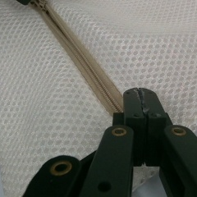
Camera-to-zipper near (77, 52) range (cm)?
11.9

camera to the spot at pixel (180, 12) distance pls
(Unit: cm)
13.4

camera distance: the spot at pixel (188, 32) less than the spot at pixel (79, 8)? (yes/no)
yes

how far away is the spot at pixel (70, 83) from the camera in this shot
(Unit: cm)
10.4

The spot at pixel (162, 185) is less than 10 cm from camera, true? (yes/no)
yes

